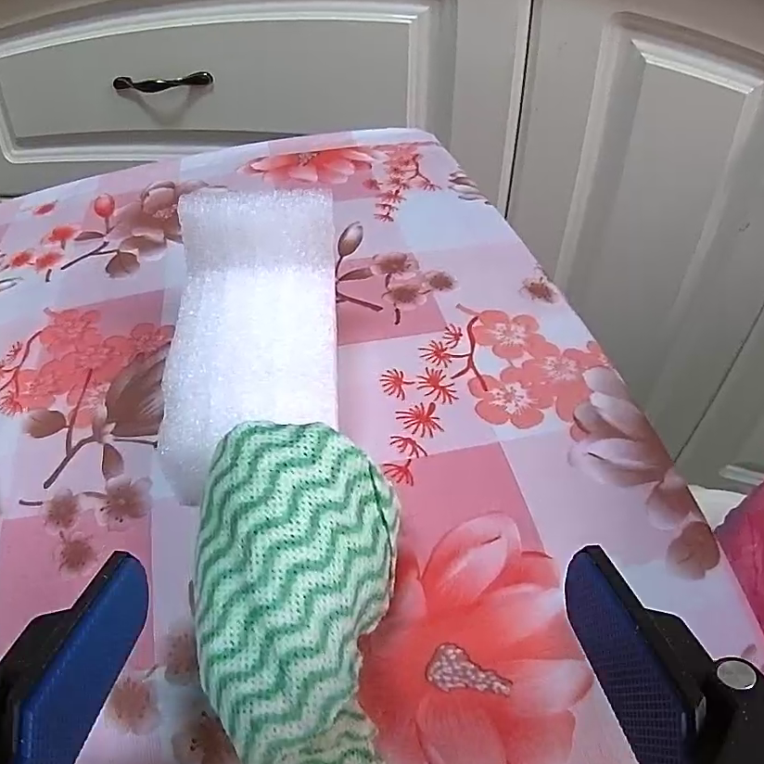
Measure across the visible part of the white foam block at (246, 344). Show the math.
Actual size ≈ 5.2 cm
Endpoints: (171, 344), (336, 344)
Size in pixels = 336 - 171 = 165 px
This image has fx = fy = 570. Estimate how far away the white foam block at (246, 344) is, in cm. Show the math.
Depth = focal length · actual size / size in pixels = 570 · 5.2 / 165 = 18.0 cm
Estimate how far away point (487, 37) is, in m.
0.399
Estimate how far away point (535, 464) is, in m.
0.179
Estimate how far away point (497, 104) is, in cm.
44.4
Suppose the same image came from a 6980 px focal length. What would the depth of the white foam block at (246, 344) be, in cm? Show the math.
Depth = focal length · actual size / size in pixels = 6980 · 5.2 / 165 = 220.0 cm
